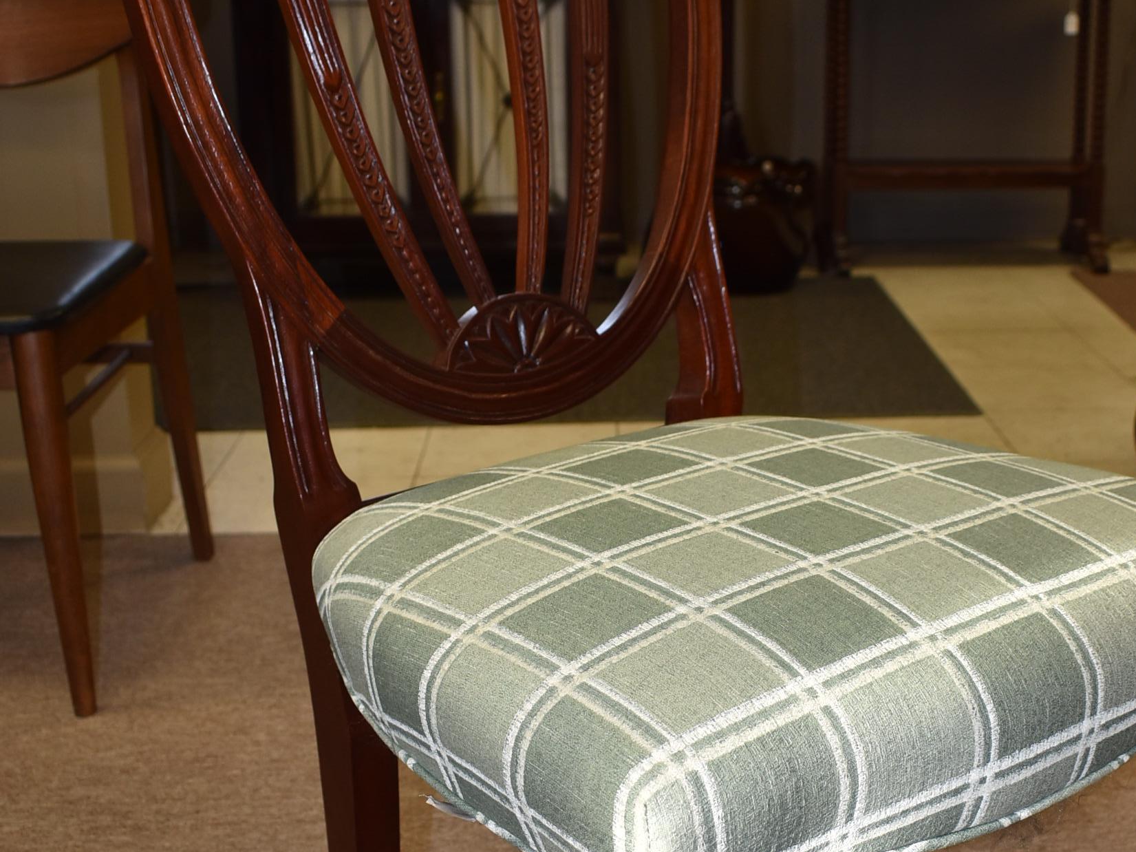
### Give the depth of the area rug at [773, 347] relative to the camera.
Approximately 191.9 in.

